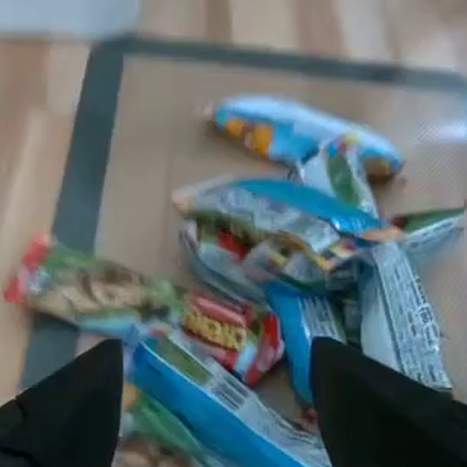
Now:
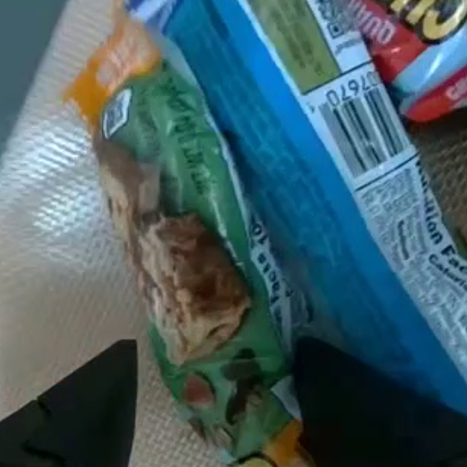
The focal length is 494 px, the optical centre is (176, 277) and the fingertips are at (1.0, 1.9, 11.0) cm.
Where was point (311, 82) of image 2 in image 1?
[202, 382]
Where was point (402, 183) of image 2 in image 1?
[257, 408]
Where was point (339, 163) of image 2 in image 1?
[227, 408]
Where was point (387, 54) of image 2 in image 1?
[225, 360]
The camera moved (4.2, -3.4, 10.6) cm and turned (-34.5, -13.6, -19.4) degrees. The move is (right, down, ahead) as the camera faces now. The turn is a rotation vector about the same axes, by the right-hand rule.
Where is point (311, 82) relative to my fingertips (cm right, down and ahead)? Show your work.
In image 1: (202, 382)
Lens distortion: small
Corrected for the turn = (202, 382) rotated by (34.5, 13.6, 19.4) degrees = (343, 101)
Disparity in x = 343 - 311 = 32 px
Pixels from centre = 343 - 176 = 167 px
Depth = (focal length * move right - pixels from centre * move ahead) / disparity = (494 * 4.2 - 167 * 10.6) / 32 = (2074.8 - 1770.2) / 32 = 304.6 / 32 = 9.5 cm
Right of the camera = (x - centre x) * depth / focal length = (311 - 176) * 9.5 / 494 = 2.6 cm
Down from the camera = (y - centre y) * depth / focal length = (82 - 277) * 9.5 / 494 = -3.8 cm
From the fingertips = (right, down, depth) - fingertips = (2.6, -3.8, 9.5) - (1.0, 1.9, 11.0) = (1.6, -5.7, -1.5) cm
Between the fingers? no
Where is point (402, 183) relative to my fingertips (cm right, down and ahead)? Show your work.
In image 1: (257, 408)
Lens distortion: small, but the shift is too small to rely on once the turn is undone
Depth ~ 9.4 cm
Right of the camera = (x - centre x) * depth / focal length = (402 - 176) * 9.4 / 494 = 4.3 cm
Down from the camera = (y - centre y) * depth / focal length = (183 - 277) * 9.4 / 494 = -1.8 cm
From the fingertips = (right, down, depth) - fingertips = (4.3, -1.8, 9.4) - (1.0, 1.9, 11.0) = (3.3, -3.7, -1.6) cm
Between the fingers? no
